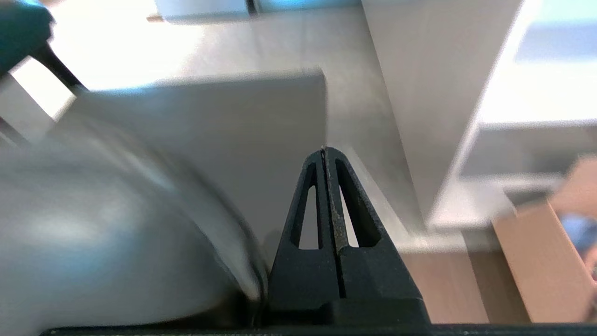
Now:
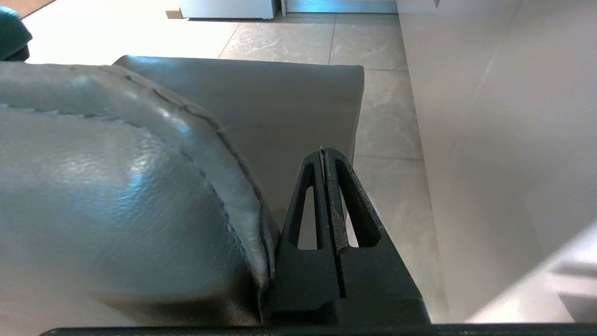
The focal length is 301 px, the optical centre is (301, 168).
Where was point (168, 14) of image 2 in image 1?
[148, 19]
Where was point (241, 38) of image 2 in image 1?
[222, 36]
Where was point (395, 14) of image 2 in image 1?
[359, 3]
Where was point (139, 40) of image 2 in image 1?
[125, 45]
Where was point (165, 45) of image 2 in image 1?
[151, 48]
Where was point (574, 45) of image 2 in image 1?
out of view
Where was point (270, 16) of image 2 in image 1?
[246, 14]
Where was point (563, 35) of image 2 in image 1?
out of view
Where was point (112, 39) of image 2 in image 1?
[98, 47]
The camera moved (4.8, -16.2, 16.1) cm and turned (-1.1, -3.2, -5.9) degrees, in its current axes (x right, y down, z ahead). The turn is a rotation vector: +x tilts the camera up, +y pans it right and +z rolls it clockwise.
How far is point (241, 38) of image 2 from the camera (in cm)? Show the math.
Same point in image 1: (222, 36)
Lens distortion: small
Corrected for the turn = (222, 36) rotated by (1.1, 3.2, 5.9) degrees = (253, 24)
Shift in y = 24 − 38 = -14 px
Pixels from centre = 24 − 168 = -144 px
Depth = (focal length × move down − pixels from centre × move ahead) ÷ shift = (301 × (-16.2) − (-144) × 16.1) ÷ (-14) = (-4876.2 − (-2318.4)) ÷ (-14) = -2557.8 ÷ (-14) = 182.7 cm
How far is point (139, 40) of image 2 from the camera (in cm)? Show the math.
Same point in image 1: (125, 45)
Lens distortion: small
Corrected for the turn = (125, 45) rotated by (1.1, 3.2, 5.9) degrees = (159, 26)
Shift in x = 159 − 139 = 20 px
Pixels from centre = 159 − 301 = -142 px
Depth = (focal length × move right − pixels from centre × move ahead) ÷ shift = (301 × 4.8 − (-142) × 16.1) ÷ 20 = (1444.8 − (-2286.2)) ÷ 20 = 3731 ÷ 20 = 186.6 cm
